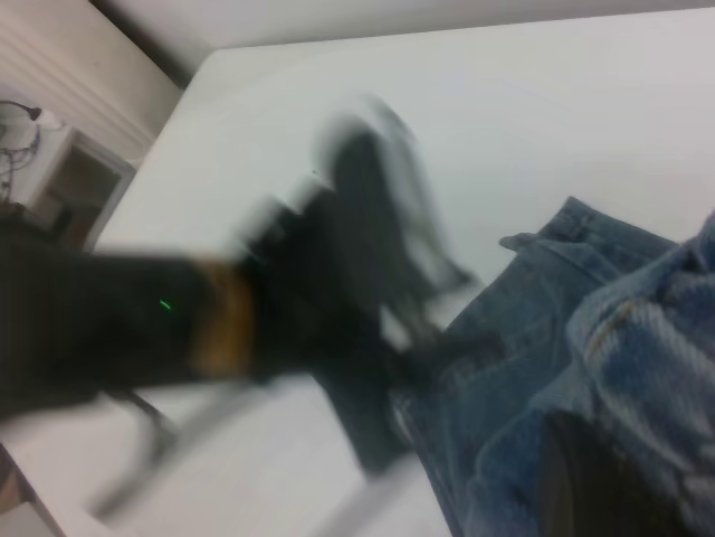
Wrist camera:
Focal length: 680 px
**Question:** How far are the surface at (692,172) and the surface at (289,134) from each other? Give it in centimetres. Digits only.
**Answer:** 42.5

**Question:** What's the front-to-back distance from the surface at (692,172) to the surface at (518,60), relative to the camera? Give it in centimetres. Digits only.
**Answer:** 15.2

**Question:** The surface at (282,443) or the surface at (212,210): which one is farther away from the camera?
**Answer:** surface at (212,210)

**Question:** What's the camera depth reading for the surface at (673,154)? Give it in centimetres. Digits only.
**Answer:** 43.6

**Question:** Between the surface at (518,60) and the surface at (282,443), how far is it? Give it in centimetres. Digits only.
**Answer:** 36.7

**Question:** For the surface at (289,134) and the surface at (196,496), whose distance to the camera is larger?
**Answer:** surface at (289,134)

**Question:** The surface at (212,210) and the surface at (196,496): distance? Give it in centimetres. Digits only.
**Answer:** 32.0

